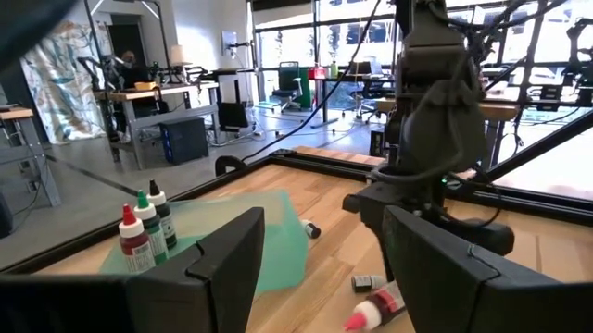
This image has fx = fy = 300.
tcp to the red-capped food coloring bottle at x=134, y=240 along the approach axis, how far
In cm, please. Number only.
23.1
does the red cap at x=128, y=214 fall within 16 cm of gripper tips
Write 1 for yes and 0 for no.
0
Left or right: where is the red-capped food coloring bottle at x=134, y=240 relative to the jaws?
left
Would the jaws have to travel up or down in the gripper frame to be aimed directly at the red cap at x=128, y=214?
down
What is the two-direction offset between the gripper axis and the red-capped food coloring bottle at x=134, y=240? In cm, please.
22.1 left, 16.2 down
